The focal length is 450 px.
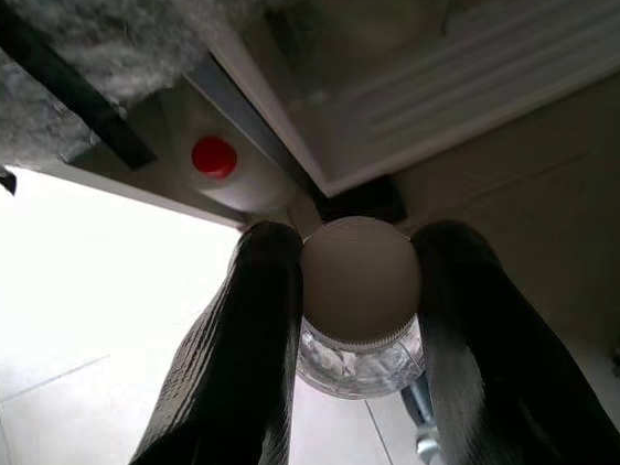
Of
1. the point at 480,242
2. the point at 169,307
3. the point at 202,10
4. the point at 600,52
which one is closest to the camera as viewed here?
the point at 480,242

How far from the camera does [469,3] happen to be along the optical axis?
0.510m

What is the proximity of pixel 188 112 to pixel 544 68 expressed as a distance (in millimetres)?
425

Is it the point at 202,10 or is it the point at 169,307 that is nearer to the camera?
the point at 202,10

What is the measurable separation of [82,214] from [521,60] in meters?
0.702

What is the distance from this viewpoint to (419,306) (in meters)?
0.090

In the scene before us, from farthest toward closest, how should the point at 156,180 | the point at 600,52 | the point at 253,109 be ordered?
the point at 600,52
the point at 156,180
the point at 253,109

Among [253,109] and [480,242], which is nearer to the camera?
[480,242]

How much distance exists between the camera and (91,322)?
2.442 ft

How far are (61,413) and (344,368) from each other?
31.24 inches

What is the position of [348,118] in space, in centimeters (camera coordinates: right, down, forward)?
(4.8, -14.4, 56.3)

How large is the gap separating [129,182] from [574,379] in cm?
38.7

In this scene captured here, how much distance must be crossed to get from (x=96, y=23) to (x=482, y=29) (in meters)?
0.528

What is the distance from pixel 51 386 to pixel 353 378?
79.4 centimetres

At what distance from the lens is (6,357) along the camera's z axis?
2.522ft

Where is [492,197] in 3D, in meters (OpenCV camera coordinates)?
(0.258, -0.049, 0.625)

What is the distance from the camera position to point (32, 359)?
75.9 cm

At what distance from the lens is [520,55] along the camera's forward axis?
0.537 m

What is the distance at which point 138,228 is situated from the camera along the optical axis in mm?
739

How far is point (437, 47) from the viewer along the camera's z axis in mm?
547

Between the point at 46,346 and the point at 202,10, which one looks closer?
the point at 202,10

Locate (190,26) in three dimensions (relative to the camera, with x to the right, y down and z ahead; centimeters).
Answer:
(-4.1, -7.1, 15.4)

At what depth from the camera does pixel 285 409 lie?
0.222 feet
